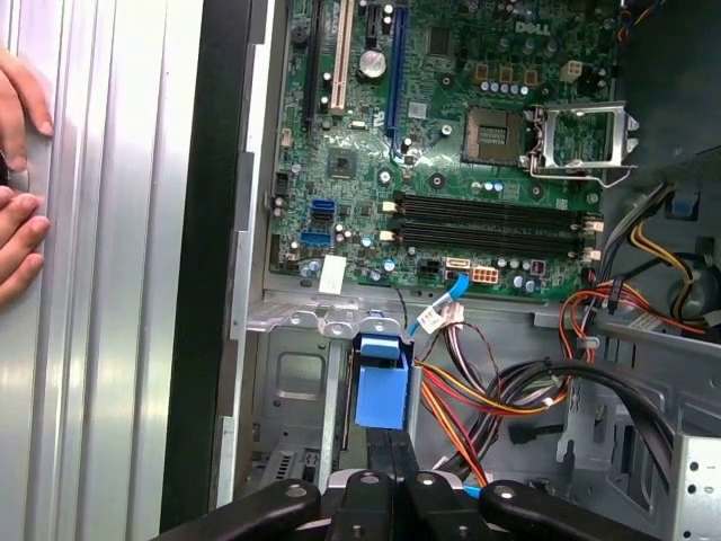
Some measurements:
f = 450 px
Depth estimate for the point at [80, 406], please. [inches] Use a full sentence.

The range from the camera to the point at [80, 406] is 13.7 in.

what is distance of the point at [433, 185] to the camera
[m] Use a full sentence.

The range from the camera to the point at [433, 185] is 0.331 m.

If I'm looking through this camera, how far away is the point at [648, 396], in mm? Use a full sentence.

Seen from the camera, the point at [648, 396] lies at a depth of 261 mm.

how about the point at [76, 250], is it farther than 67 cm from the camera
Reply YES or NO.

NO

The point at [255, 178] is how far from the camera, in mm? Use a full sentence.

From the lens, the point at [255, 178] is about 181 mm away.

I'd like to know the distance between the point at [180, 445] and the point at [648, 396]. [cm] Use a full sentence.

A straight line from the point at [180, 445] to the point at [648, 396] would be 25.7 cm long.

